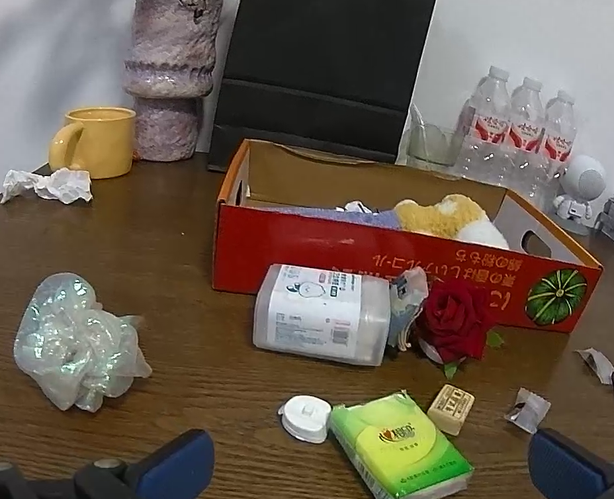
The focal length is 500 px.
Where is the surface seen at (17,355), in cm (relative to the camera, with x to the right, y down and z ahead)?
(-15.8, 5.1, 23.0)

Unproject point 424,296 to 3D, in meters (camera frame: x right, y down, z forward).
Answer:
(0.076, 0.030, 0.315)

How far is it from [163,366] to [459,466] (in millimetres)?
184

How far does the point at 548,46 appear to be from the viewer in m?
0.72

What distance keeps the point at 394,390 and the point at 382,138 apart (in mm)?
445

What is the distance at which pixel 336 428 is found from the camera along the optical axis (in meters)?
0.25

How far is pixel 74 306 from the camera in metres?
0.24

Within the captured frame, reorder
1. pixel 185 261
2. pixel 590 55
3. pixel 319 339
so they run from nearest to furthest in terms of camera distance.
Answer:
pixel 319 339 < pixel 185 261 < pixel 590 55

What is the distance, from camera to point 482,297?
0.32 m

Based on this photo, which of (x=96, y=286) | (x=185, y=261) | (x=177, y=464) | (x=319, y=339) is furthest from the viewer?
(x=185, y=261)

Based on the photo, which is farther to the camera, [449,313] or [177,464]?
[449,313]

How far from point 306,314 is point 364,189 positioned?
12.38 inches

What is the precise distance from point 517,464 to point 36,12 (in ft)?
3.02

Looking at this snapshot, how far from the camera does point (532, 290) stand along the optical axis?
15.39 inches

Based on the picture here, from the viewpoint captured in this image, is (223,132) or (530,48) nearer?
(223,132)

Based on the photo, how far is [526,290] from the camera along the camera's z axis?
39.1 cm

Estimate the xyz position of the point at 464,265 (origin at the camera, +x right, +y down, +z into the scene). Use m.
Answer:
(0.124, 0.011, 0.378)

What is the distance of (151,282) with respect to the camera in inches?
15.08

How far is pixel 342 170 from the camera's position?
1.901 feet

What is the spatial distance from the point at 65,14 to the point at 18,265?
0.55 metres

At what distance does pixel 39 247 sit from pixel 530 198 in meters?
0.74

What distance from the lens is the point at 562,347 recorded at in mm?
391

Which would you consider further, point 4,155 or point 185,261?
point 4,155
